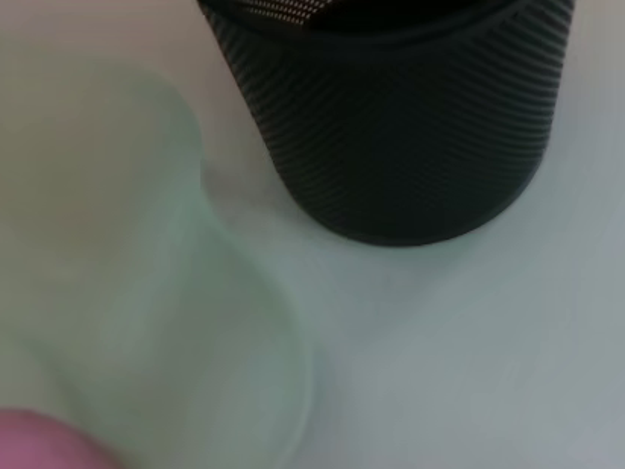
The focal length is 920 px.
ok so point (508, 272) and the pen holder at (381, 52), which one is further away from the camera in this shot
Point (508, 272).
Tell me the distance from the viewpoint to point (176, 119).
Around 0.215 m.
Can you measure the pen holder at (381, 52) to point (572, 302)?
Around 0.109 m.
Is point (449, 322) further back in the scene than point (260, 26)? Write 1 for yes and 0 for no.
1
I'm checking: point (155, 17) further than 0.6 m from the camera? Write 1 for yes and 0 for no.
0
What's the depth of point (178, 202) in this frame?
Around 0.210 m.
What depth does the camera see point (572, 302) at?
Around 0.235 m.
